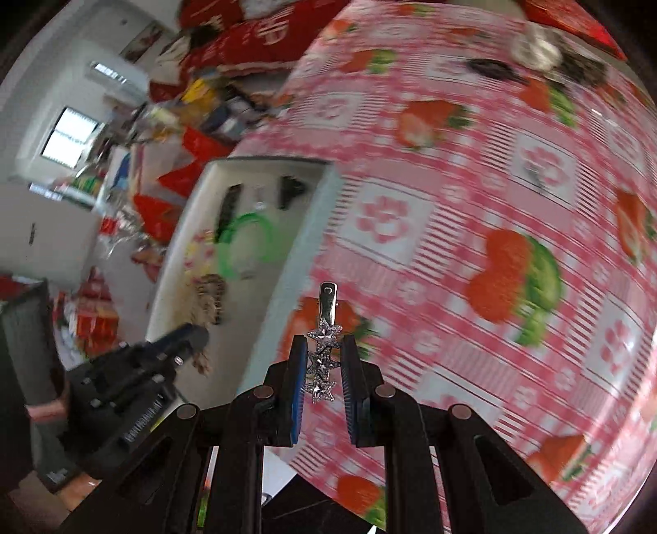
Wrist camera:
Is there a silver star hair clip in view?
Yes

Depth reading at point (240, 84)?
1315 mm

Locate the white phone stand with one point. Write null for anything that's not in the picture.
null

farther from camera: point (122, 295) or the tray? Write null for anything that's not in the picture.
Point (122, 295)

